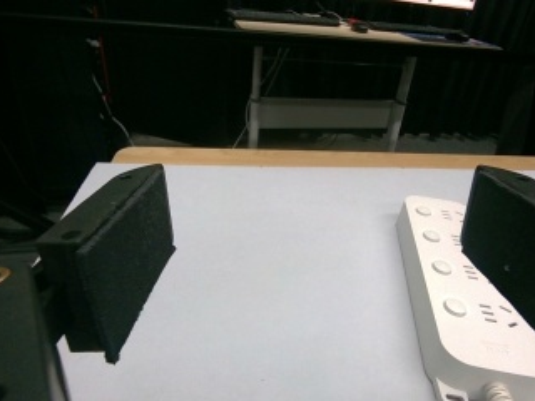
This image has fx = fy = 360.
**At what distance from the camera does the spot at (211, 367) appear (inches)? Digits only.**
9.2

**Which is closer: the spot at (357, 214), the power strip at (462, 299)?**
power strip at (462, 299)

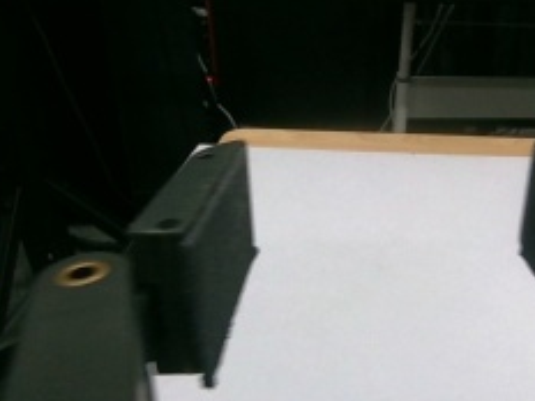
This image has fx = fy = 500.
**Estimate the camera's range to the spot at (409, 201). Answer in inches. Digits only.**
15.2

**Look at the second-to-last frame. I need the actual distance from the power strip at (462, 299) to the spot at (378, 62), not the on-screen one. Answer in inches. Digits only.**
86.9

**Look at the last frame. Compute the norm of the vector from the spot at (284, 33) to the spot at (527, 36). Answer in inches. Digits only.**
40.5

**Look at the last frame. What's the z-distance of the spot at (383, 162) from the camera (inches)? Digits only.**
17.9

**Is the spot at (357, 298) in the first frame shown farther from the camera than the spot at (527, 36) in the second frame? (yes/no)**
no

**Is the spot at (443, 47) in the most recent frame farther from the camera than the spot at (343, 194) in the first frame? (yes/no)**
yes

